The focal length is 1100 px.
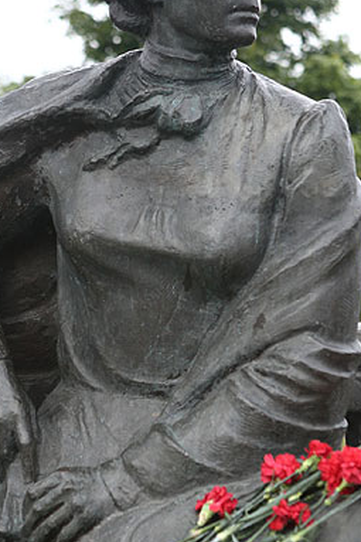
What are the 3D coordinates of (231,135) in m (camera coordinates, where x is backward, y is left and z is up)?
(-2.89, -0.13, 0.36)

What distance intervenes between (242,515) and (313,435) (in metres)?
0.36

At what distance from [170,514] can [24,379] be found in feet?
2.89

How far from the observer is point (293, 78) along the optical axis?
14.2 m

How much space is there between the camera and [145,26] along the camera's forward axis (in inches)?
119

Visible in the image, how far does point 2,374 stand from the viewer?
9.78 ft

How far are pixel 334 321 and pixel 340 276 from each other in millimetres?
116

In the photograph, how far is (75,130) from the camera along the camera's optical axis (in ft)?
9.94

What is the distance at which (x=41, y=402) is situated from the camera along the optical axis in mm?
3279

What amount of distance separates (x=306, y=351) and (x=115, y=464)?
0.57 m

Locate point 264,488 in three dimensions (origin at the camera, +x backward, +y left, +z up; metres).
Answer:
(-2.60, -0.20, -0.52)

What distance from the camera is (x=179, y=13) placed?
9.46 ft

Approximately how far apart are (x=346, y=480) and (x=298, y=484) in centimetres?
13

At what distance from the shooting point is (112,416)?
2941 mm

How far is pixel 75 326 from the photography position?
10.0 ft

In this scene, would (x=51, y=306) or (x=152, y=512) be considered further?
(x=51, y=306)

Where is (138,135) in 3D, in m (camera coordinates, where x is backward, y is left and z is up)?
(-2.96, 0.11, 0.36)

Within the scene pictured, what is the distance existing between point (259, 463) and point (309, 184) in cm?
71

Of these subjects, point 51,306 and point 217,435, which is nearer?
point 217,435

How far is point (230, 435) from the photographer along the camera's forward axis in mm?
2702
